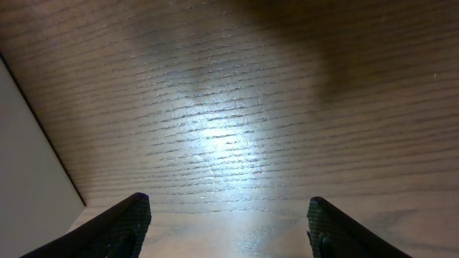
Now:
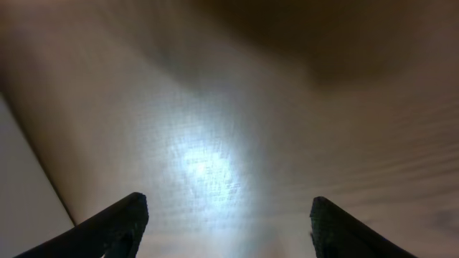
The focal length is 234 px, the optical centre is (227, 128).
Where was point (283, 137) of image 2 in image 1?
[322, 111]
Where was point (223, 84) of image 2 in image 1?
[252, 44]
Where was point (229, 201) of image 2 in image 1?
[252, 182]
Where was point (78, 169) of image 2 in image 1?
[86, 142]
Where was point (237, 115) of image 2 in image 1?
[268, 83]
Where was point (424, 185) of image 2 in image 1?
out of view
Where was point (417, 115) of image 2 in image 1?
out of view
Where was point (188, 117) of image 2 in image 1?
[209, 85]
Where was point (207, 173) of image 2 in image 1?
[229, 150]
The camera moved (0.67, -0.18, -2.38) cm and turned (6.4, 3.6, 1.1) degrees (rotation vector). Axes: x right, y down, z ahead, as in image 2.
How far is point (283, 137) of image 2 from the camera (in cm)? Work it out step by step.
Same point in image 1: (322, 111)
Lens distortion: small
Corrected for the turn = (322, 111) rotated by (-6.4, -3.6, -1.1) degrees = (305, 136)
Parallax in x = 305 − 283 = 22 px
Pixels from centre = 305 − 227 = 78 px
Depth = (focal length × move right − pixels from centre × move ahead) ÷ parallax = (234 × 0.67 − 78 × (-2.38)) ÷ 22 = (156.78 − (-185.64)) ÷ 22 = 342.42 ÷ 22 = 15.6 cm
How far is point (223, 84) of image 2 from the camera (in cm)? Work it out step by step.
Same point in image 1: (252, 44)
Lens distortion: small
Corrected for the turn = (252, 44) rotated by (-6.4, -3.6, -1.1) degrees = (235, 72)
Parallax in x = 235 − 223 = 12 px
Pixels from centre = 235 − 227 = 8 px
Depth = (focal length × move right − pixels from centre × move ahead) ÷ parallax = (234 × 0.67 − 8 × (-2.38)) ÷ 12 = (156.78 − (-19.04)) ÷ 12 = 175.82 ÷ 12 = 14.7 cm
